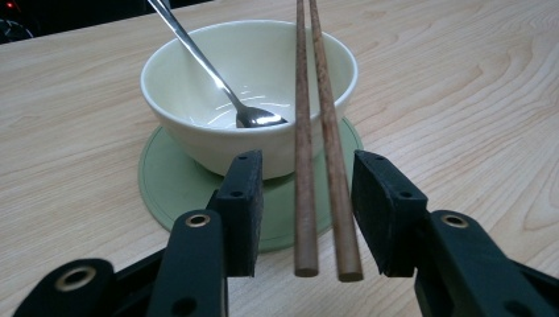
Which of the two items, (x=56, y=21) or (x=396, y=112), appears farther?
(x=56, y=21)

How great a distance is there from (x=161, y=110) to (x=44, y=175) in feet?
0.430

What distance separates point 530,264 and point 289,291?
5.16 inches

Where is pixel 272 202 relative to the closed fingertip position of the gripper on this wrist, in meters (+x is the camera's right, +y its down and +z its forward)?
(-0.014, 0.019, 0.063)

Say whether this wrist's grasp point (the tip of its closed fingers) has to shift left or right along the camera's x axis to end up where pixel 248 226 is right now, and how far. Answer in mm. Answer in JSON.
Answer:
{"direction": "left", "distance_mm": 18}

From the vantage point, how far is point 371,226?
85 millimetres

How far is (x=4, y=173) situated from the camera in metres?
0.198

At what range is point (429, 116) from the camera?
9.38 inches

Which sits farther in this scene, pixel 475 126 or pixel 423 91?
pixel 423 91

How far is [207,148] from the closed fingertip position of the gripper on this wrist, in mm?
51

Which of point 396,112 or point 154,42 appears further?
point 154,42

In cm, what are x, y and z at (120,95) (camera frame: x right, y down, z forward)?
(-14.6, -5.8, 26.2)

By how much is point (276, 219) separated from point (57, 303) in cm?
12.6

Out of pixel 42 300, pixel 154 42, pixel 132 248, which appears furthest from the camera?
pixel 154 42

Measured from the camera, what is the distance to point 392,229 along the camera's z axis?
0.241 feet

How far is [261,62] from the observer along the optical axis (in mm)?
216

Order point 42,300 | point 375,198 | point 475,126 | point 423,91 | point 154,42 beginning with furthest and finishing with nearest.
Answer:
point 154,42
point 423,91
point 475,126
point 375,198
point 42,300

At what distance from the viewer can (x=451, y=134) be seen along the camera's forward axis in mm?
224

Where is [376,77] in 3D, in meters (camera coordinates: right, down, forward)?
(0.095, -0.080, 0.281)

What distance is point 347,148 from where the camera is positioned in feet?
0.681

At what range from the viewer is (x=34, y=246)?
16.2cm

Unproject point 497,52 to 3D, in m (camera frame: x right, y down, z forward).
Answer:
(0.243, -0.119, 0.316)

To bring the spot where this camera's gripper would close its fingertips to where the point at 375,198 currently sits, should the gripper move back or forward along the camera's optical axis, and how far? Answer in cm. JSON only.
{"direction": "back", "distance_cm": 3.2}

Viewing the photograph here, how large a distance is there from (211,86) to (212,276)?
17.7cm

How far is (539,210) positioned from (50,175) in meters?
0.322

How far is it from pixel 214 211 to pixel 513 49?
39.7 cm

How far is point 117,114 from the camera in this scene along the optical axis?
9.56 inches
